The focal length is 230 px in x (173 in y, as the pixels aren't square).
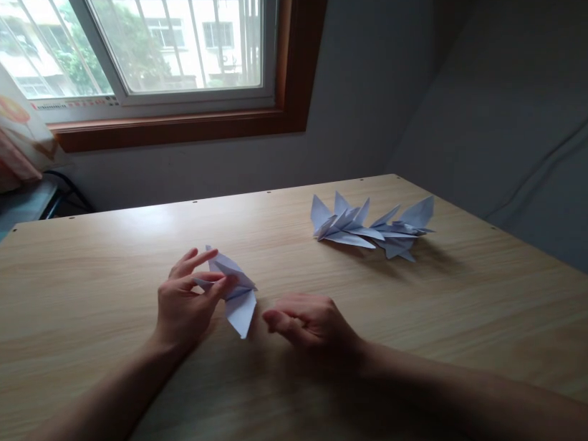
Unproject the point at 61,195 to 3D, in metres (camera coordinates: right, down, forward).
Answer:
(-0.830, -0.123, 0.691)

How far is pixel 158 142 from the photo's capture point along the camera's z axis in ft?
2.662

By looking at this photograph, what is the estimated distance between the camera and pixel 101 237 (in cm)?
37.2

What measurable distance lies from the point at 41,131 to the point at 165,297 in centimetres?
89.3

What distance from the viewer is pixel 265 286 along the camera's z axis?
1.093 ft

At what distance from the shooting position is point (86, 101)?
0.701 meters

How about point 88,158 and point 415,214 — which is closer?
point 415,214

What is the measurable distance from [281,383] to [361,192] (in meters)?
0.523

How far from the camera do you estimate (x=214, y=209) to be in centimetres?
48.3

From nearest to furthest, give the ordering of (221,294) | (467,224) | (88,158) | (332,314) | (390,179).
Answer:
(332,314) → (221,294) → (467,224) → (390,179) → (88,158)

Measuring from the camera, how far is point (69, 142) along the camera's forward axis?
666 millimetres

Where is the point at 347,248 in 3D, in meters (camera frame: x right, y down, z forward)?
(0.088, 0.066, 0.416)

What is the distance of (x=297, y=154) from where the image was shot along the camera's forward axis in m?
1.078

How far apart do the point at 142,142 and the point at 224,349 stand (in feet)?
3.098

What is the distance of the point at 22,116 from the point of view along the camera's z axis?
560mm

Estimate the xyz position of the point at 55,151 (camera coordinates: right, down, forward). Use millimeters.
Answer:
(-804, -312, 657)

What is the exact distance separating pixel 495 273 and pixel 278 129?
2.929 feet

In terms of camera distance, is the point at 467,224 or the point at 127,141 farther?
the point at 127,141

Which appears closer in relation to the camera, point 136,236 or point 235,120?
point 136,236

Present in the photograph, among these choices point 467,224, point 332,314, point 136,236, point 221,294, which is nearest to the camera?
point 332,314

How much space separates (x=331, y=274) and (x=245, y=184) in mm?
848

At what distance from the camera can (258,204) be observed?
0.514 m

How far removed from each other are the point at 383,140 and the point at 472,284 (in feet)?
3.389
